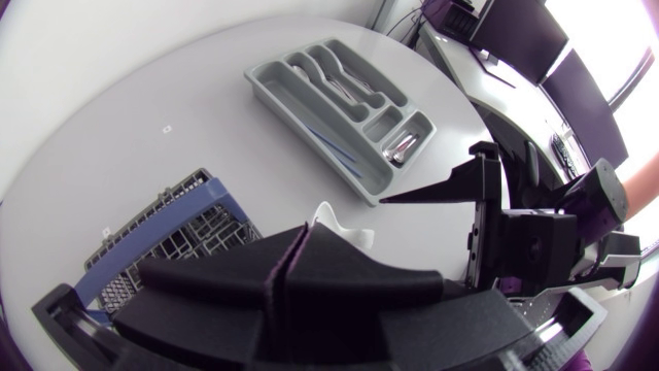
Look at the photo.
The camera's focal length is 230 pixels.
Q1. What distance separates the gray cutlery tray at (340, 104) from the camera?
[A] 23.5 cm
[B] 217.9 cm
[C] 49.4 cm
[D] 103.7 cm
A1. C

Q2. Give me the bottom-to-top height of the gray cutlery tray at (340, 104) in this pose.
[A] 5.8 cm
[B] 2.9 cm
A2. A

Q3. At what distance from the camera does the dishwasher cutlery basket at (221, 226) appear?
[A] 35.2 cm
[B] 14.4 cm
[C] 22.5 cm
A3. C

